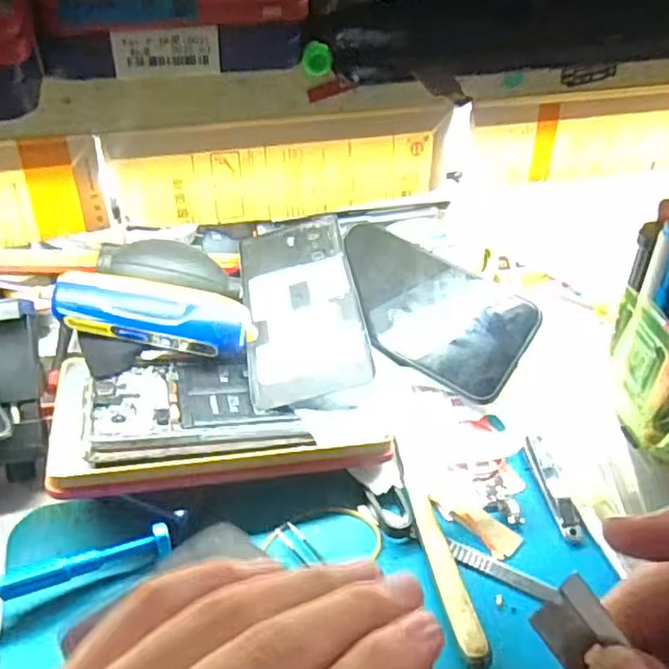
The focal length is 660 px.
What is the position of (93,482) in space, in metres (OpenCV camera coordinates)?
(-0.120, 0.074, 0.330)

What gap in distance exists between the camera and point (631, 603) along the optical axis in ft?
0.60

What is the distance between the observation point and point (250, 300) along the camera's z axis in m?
0.43

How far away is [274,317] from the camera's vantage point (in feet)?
1.38

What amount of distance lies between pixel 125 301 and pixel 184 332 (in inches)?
1.54

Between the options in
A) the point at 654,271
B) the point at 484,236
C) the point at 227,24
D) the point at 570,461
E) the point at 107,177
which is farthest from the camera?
the point at 484,236

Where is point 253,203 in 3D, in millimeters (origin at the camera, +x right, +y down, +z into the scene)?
(-38, -62, 310)

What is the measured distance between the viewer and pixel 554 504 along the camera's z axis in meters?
0.36

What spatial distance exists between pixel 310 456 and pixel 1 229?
0.19 metres

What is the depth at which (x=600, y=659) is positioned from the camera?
6.59 inches

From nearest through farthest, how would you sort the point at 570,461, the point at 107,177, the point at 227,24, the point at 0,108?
the point at 0,108 → the point at 227,24 → the point at 107,177 → the point at 570,461

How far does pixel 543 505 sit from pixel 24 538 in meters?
0.28

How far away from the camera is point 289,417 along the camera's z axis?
370 mm

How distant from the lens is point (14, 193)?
0.916ft

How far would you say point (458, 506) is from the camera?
0.36 m

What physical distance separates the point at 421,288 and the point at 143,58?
0.775ft

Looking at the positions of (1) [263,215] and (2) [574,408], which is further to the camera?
(2) [574,408]

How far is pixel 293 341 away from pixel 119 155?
16.0cm

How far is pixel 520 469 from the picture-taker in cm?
38.2

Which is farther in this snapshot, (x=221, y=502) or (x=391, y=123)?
(x=221, y=502)

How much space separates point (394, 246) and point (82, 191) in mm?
222

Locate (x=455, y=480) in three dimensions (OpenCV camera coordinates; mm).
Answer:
(68, 82, 372)

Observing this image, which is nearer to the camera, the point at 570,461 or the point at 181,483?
the point at 181,483
